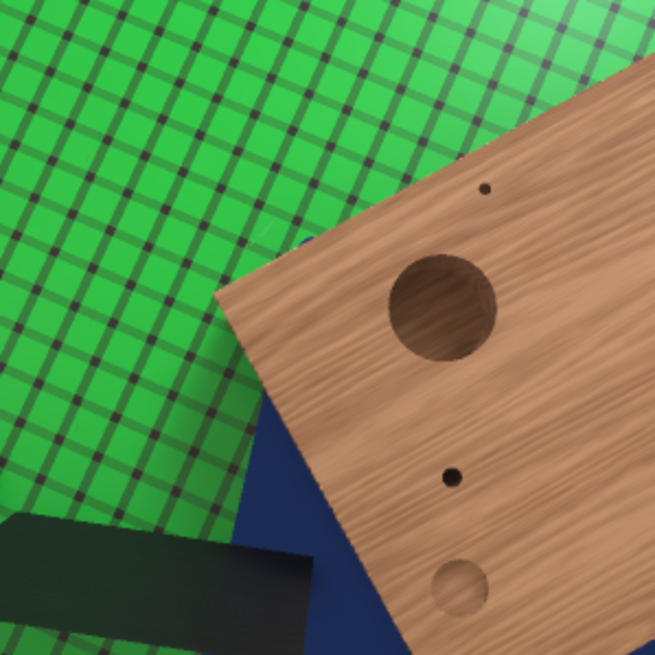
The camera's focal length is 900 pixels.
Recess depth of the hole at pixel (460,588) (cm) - 0.4 centimetres
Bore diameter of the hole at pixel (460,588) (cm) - 2.1 centimetres
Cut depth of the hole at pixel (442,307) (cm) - 2.7 centimetres
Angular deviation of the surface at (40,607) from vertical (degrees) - 13°
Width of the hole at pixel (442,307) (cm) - 4.1 centimetres
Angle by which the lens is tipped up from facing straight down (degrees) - 8°
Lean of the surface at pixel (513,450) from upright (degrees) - 90°
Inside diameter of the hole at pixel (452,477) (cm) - 0.7 centimetres
